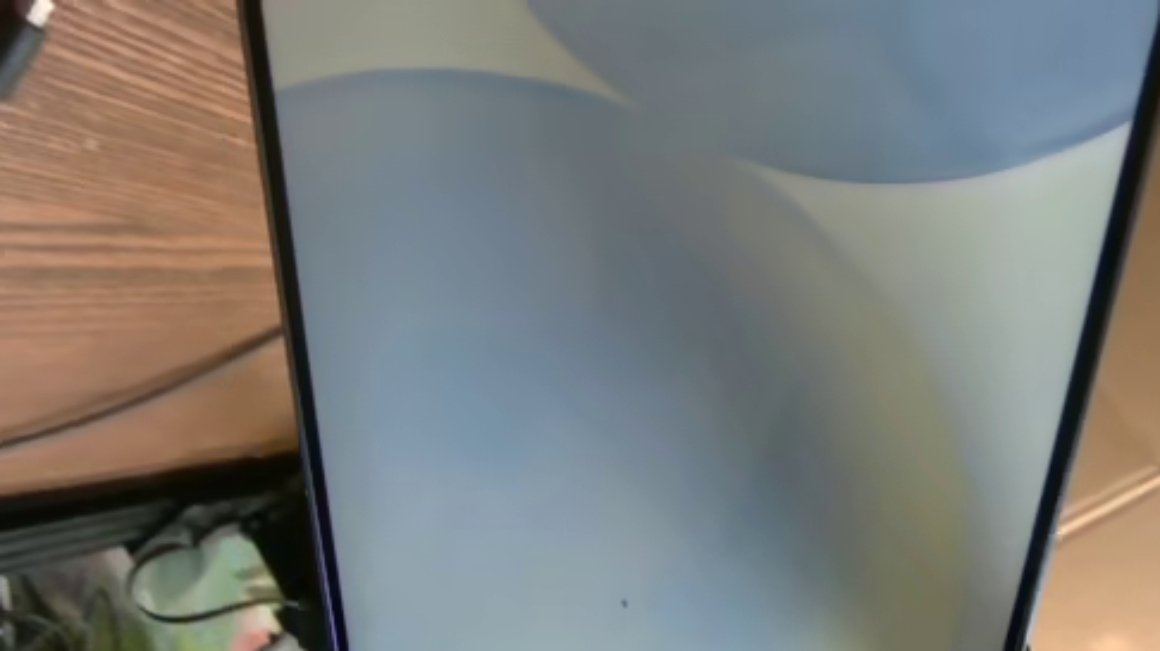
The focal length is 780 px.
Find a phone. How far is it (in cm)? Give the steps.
Position in the image: (681, 406)
Endpoints: (304, 429), (1077, 429)
Apparent size = 1077 - 304 = 773 px
Physical size ≈ 7.5 cm
Depth = focal length × physical size / apparent size = 780 × 7.5 / 773 = 7.6 cm
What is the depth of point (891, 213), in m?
0.07
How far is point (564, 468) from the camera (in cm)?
7.7
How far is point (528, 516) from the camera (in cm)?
7.9
